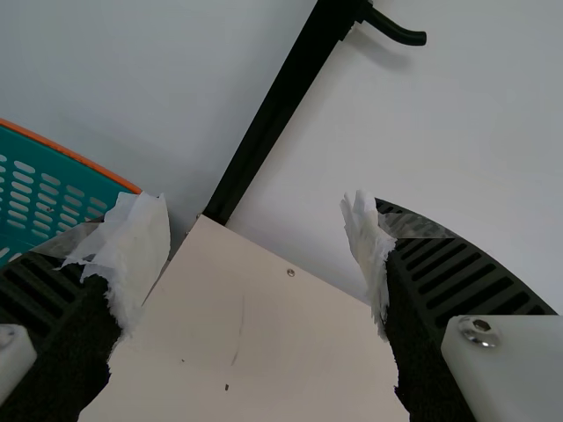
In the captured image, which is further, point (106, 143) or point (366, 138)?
point (106, 143)

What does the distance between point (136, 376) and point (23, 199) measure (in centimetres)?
32.5

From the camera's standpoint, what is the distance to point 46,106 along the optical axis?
0.55m

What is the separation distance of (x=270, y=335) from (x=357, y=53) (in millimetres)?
380

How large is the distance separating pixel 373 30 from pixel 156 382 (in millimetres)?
463

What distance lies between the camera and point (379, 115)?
45.7 cm

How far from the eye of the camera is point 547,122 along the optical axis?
16.77 inches

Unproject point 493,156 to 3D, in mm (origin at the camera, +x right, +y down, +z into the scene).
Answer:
(288, -67, 461)

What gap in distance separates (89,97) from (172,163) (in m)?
0.16

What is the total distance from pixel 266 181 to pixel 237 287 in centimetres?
17.2

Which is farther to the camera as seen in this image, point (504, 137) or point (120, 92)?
point (120, 92)

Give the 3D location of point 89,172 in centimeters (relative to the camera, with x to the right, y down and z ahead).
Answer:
(-26.1, -4.4, 46.1)

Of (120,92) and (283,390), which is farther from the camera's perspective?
(120,92)

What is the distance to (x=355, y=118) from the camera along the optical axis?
46.4 centimetres

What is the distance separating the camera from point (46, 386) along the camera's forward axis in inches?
2.68

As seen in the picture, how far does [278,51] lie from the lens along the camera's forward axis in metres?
0.43

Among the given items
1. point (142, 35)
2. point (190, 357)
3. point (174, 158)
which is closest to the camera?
point (190, 357)

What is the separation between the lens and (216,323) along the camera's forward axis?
437mm

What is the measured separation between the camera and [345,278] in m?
0.64

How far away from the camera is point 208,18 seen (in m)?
0.42

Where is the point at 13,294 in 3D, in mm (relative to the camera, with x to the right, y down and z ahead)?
(-61, 20, 77)

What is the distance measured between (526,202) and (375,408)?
0.36 metres

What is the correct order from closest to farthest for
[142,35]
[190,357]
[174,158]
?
[190,357] < [142,35] < [174,158]
